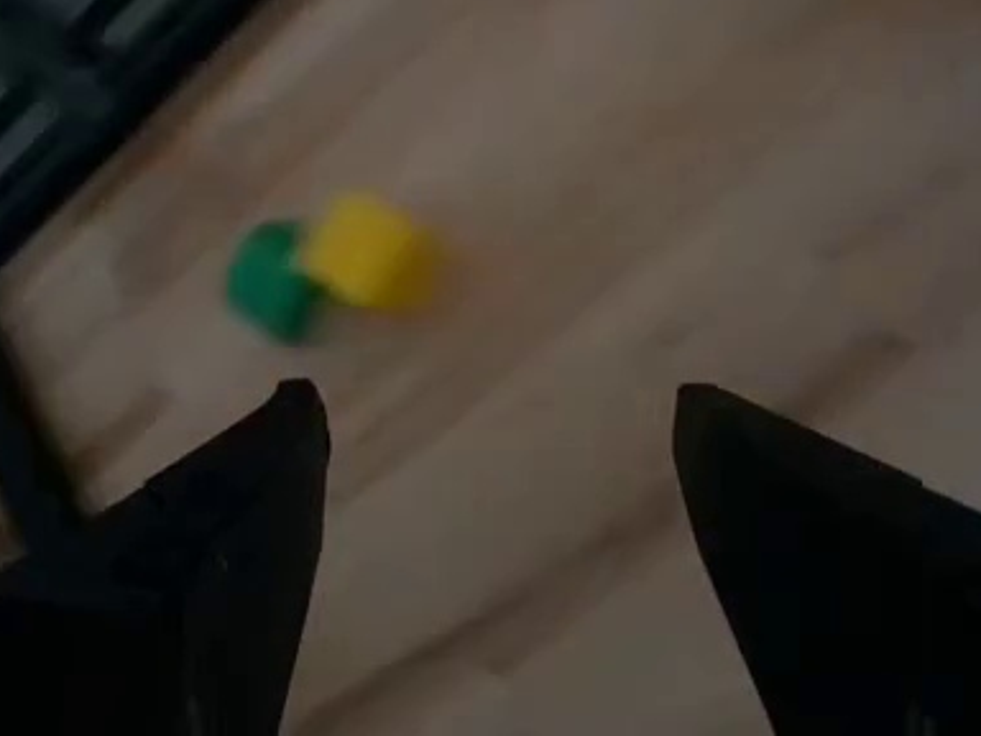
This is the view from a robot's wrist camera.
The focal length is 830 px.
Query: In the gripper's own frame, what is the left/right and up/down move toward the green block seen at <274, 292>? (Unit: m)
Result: left 0.066 m / down 0.042 m
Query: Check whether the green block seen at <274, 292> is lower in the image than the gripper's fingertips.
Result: no
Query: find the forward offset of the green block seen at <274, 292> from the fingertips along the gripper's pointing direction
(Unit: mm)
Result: 165 mm
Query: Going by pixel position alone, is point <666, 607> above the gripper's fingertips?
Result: no
